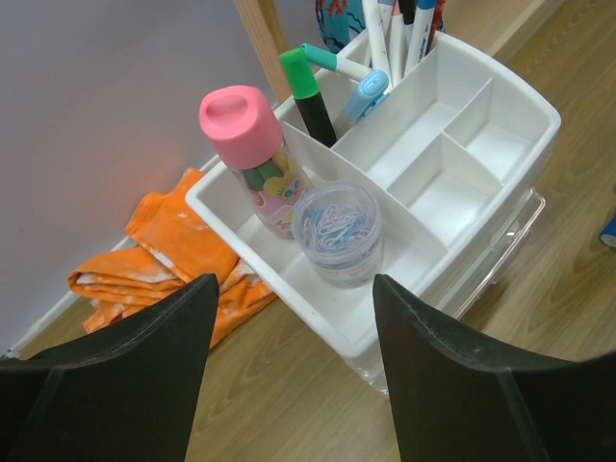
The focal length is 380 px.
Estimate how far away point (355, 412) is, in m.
0.425
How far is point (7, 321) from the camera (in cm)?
59.7
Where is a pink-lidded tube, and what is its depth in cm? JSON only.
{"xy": [241, 125], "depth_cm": 20.9}
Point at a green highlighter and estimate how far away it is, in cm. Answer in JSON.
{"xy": [295, 66], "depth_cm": 26.7}
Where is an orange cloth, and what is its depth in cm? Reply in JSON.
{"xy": [127, 279], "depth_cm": 50.9}
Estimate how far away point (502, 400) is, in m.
0.053
